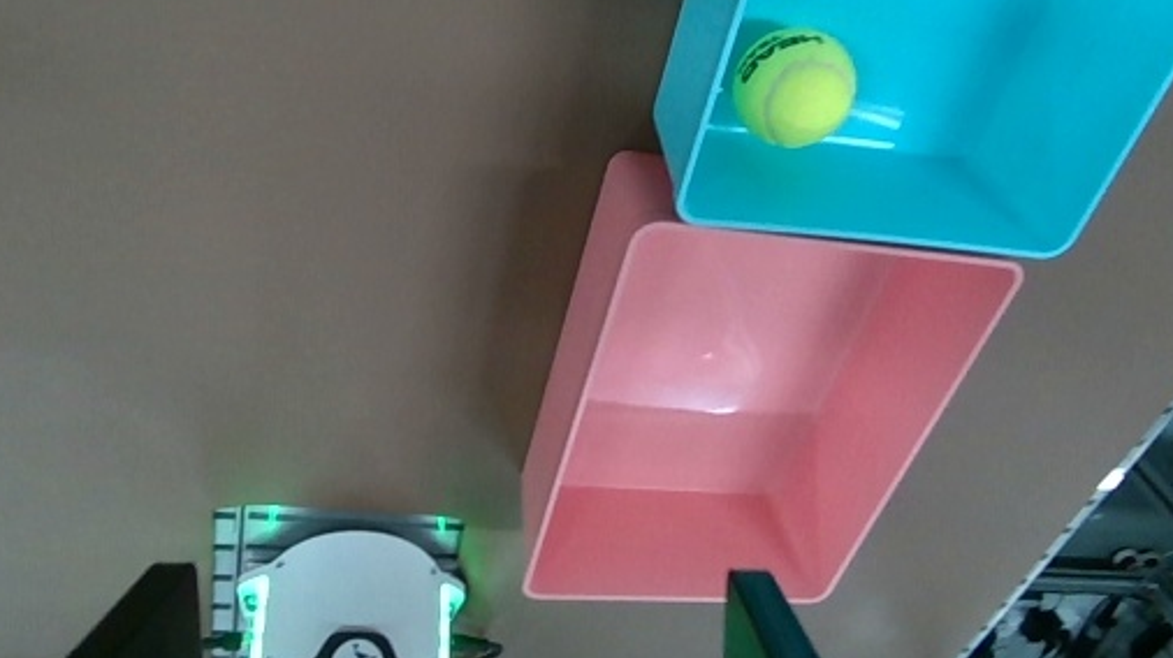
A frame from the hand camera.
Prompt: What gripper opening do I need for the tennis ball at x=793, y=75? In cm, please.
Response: 6.4 cm

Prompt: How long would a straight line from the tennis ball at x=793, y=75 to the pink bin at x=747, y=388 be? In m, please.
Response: 0.282 m

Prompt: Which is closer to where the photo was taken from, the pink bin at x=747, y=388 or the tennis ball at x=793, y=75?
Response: The tennis ball

